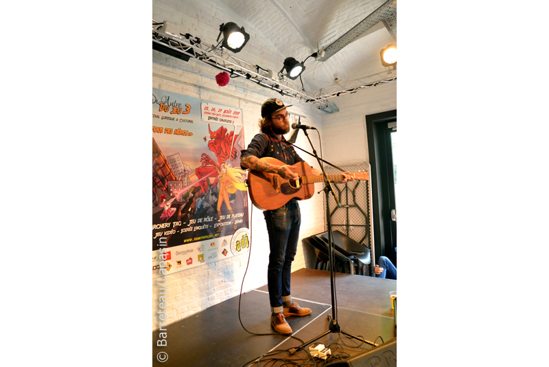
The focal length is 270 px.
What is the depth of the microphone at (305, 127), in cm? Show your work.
Opposite edges: (291, 125), (316, 128)
Real size across the line of sight ≈ 18.1 cm
Size in pixels = √((316 − 291)² + (128 − 125)²) = 25 px
Distance from the camera = focal length × real size ÷ size in pixels = 270 × 18.1 ÷ 25 = 195.5 cm
